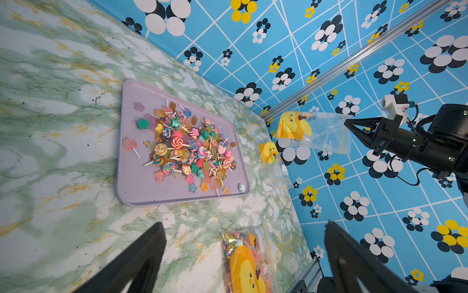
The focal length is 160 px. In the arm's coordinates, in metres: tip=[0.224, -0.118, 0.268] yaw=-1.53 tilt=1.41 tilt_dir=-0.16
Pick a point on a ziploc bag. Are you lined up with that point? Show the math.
Ziploc bag: pixel (317, 130)
Where the gripper would land if it went straight down: (82, 287)
Error right in the image ~ 0.288 m
Error up in the image ~ 0.323 m
Image right, in the arm's axes = (cos(yaw), sin(yaw)) = (cos(-1.53), sin(-1.53)) = (0.041, -0.999)
Image up, in the arm's axes = (-sin(yaw), cos(yaw)) = (0.999, 0.041)
Move = error right * image right + error up * image up = 0.288 * (0.041, -0.999) + 0.323 * (0.999, 0.041) = (0.334, -0.274) m
New position = tip + move = (0.224, -0.118) + (0.334, -0.274) = (0.558, -0.392) m
Distance to move = sqrt(0.334**2 + (-0.274)**2) = 0.432 m
Lined up (within 0.02 m)? 0.432 >= 0.02, so no
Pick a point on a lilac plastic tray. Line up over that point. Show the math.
Lilac plastic tray: pixel (140, 191)
Where the gripper would land if it went straight down: (82, 287)
Error right in the image ~ 0.010 m
Error up in the image ~ 0.126 m
Image right, in the arm's axes = (cos(yaw), sin(yaw)) = (cos(-1.53), sin(-1.53)) = (0.041, -0.999)
Image up, in the arm's axes = (-sin(yaw), cos(yaw)) = (0.999, 0.041)
Move = error right * image right + error up * image up = 0.010 * (0.041, -0.999) + 0.126 * (0.999, 0.041) = (0.126, -0.005) m
New position = tip + move = (0.224, -0.118) + (0.126, -0.005) = (0.350, -0.123) m
Distance to move = sqrt(0.126**2 + (-0.005)**2) = 0.126 m
Lined up before moving (within 0.02 m)? 0.126 >= 0.02, so no
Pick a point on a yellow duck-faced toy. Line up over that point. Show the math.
Yellow duck-faced toy: pixel (293, 127)
Where the gripper would land if it went straight down: (82, 287)
Error right in the image ~ 0.257 m
Error up in the image ~ 0.350 m
Image right, in the arm's axes = (cos(yaw), sin(yaw)) = (cos(-1.53), sin(-1.53)) = (0.041, -0.999)
Image up, in the arm's axes = (-sin(yaw), cos(yaw)) = (0.999, 0.041)
Move = error right * image right + error up * image up = 0.257 * (0.041, -0.999) + 0.350 * (0.999, 0.041) = (0.360, -0.242) m
New position = tip + move = (0.224, -0.118) + (0.360, -0.242) = (0.584, -0.360) m
Distance to move = sqrt(0.360**2 + (-0.242)**2) = 0.434 m
Lined up before moving (within 0.02 m)? 0.434 >= 0.02, so no
